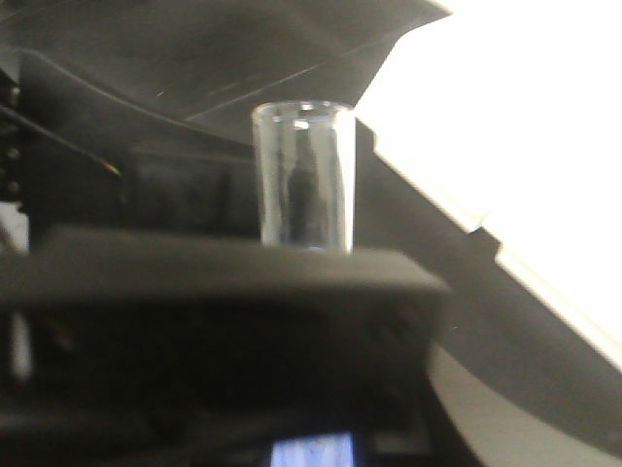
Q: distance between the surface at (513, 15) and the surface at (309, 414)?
~527 millimetres
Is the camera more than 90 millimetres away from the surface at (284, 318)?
No
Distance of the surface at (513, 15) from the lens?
Close to 492 millimetres.
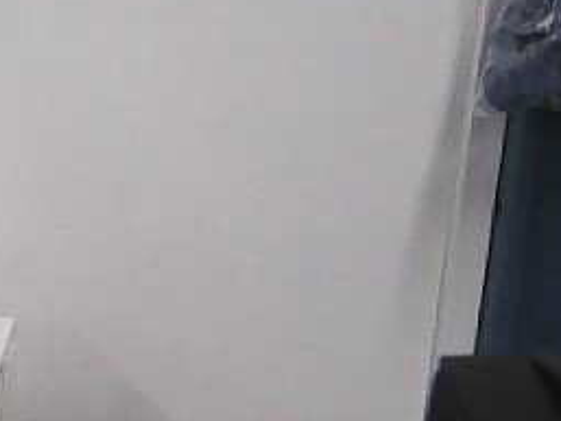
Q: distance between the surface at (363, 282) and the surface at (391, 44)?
~169 millimetres
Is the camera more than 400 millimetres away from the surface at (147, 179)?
Yes
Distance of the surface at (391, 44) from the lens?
Close to 723 millimetres.
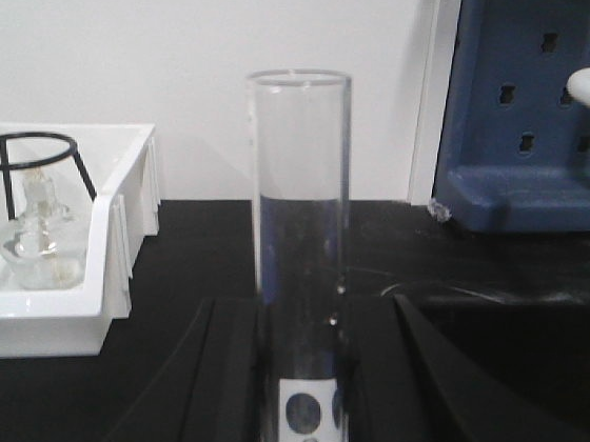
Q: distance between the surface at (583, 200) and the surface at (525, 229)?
~70 millimetres
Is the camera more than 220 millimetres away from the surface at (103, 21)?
Yes
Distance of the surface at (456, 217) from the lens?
Close to 565 millimetres.
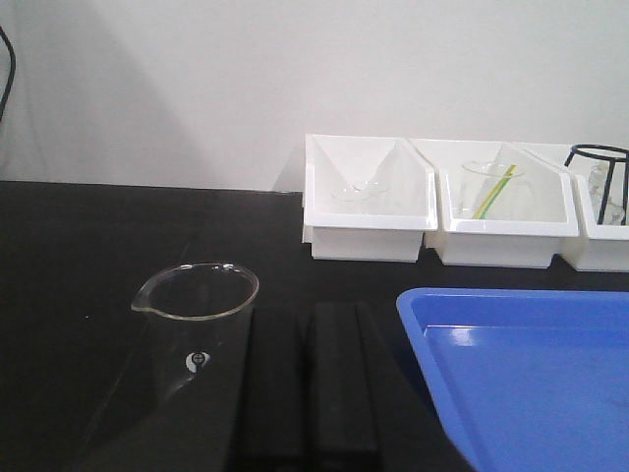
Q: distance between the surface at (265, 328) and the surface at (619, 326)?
~493 millimetres
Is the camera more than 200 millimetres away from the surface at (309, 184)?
Yes
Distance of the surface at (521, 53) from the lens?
Close to 766 millimetres.
